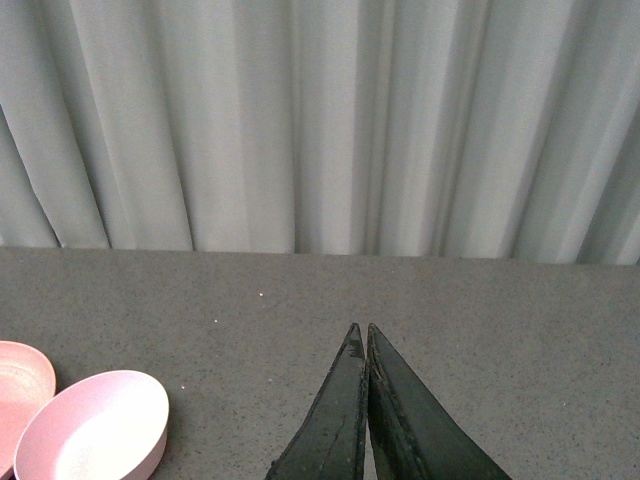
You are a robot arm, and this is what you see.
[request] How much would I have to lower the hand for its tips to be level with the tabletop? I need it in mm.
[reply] 295
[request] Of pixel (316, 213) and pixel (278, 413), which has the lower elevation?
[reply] pixel (278, 413)
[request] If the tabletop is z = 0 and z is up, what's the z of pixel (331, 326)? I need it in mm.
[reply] 0
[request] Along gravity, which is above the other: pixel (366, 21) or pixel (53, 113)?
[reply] pixel (366, 21)
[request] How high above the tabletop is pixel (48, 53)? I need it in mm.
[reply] 308
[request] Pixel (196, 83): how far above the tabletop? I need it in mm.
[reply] 272
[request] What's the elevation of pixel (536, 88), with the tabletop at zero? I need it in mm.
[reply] 275
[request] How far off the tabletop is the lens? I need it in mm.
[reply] 365
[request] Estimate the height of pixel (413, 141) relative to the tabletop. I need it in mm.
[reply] 191
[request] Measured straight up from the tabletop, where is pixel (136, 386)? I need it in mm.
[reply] 38
